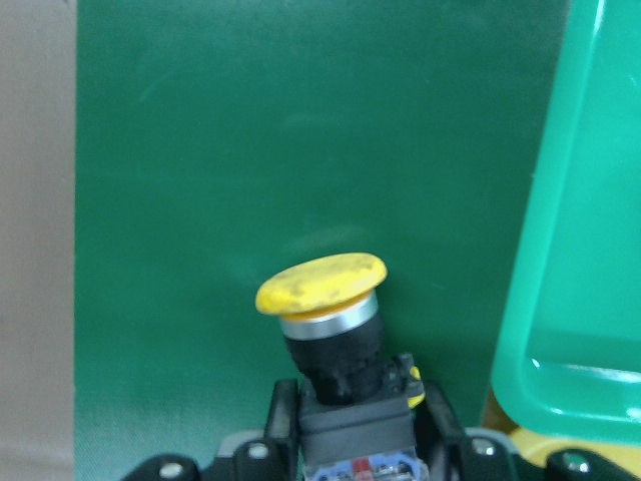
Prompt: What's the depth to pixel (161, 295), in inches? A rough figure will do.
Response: About 6 inches.

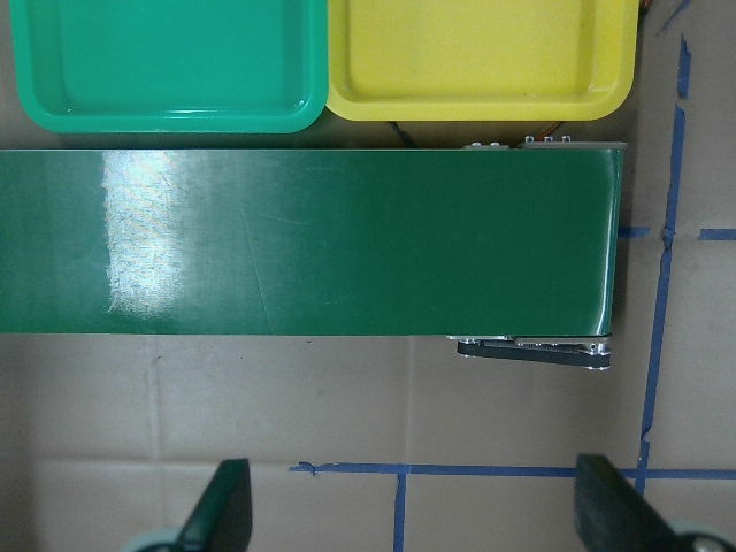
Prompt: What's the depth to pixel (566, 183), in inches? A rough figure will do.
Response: About 16 inches.

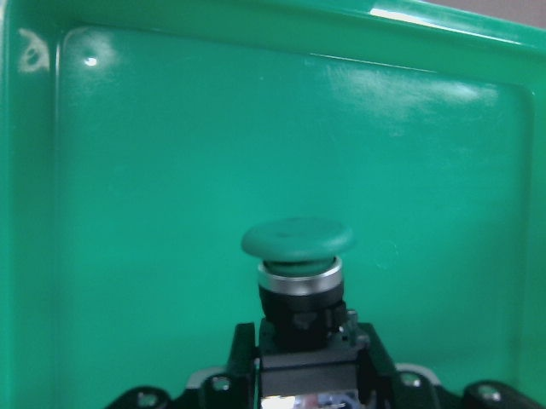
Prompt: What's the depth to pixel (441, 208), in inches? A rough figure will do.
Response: About 10 inches.

